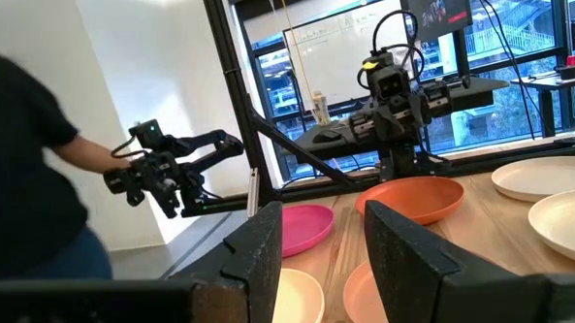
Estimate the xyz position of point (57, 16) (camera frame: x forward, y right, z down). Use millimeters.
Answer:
(2558, -1854, -1174)

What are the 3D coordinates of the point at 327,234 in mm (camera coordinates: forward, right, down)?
(584, 74, 135)

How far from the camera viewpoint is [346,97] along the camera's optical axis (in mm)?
3151

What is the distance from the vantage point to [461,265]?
0.062 meters

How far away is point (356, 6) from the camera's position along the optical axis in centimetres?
297.3

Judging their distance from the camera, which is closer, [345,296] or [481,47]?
[345,296]

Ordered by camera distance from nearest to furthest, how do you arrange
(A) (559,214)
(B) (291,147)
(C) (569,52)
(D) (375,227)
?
(D) (375,227)
(A) (559,214)
(B) (291,147)
(C) (569,52)

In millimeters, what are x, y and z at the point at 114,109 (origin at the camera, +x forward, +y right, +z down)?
(2668, -1451, -441)

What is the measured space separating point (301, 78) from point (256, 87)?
66.0 centimetres

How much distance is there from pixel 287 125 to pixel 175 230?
1643 mm

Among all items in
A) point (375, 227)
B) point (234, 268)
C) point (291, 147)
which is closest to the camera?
point (234, 268)

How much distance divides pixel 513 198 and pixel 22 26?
3573 millimetres

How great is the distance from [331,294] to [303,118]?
125.05 inches

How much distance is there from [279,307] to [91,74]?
2883 millimetres

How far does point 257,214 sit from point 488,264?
0.057 metres

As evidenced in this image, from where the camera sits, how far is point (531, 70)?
2.981 m

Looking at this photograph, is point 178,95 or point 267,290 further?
point 178,95

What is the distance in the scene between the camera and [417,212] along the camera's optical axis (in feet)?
1.917

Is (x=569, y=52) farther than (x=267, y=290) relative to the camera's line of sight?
Yes

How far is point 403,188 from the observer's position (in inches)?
26.17

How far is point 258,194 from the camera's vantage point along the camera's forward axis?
32.19 inches

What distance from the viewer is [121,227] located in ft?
10.031

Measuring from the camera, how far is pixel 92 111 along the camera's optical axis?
2.724m
